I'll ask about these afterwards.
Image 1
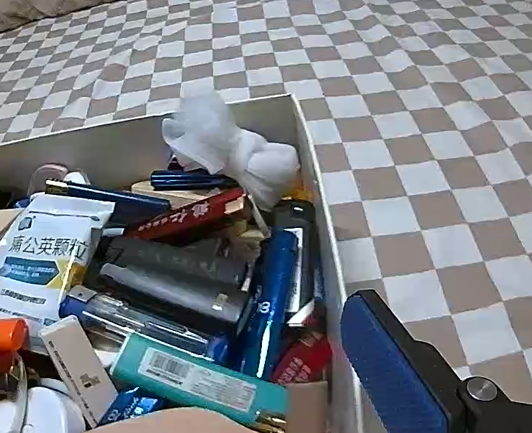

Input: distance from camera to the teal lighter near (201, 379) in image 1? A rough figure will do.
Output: 178 millimeters
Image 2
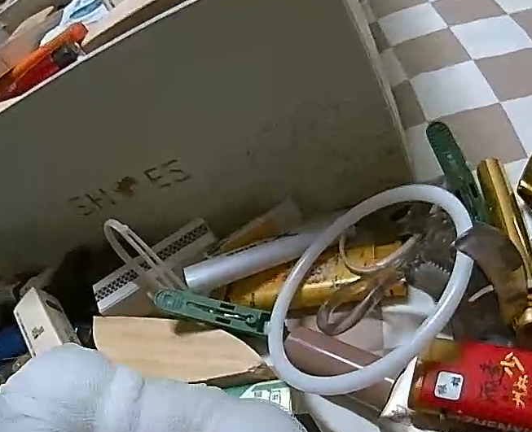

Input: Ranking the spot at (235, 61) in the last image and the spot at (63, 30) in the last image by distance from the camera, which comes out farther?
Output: the spot at (63, 30) in the last image
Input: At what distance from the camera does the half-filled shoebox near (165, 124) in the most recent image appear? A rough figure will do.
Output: 194 millimeters
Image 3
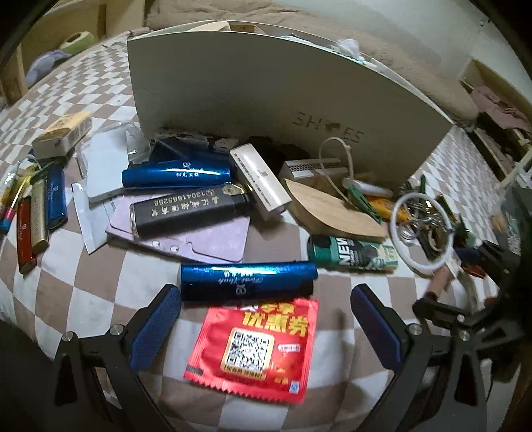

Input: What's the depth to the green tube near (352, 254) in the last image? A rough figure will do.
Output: 133 millimeters
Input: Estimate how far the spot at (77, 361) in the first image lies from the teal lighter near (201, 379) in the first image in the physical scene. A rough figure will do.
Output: 54 millimeters
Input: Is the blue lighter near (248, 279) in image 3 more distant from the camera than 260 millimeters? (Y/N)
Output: N
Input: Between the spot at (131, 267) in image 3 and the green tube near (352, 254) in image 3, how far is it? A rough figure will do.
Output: 147 millimeters
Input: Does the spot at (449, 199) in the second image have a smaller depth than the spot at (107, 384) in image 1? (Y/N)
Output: Y
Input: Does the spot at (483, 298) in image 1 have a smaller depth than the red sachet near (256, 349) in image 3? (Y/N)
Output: N
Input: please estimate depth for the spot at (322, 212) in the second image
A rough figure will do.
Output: 221 millimeters
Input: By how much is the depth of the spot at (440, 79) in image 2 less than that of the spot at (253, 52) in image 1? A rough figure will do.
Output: 301 millimeters
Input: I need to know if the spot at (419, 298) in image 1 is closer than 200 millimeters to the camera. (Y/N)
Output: N
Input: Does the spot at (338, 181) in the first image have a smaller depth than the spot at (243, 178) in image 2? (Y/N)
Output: N
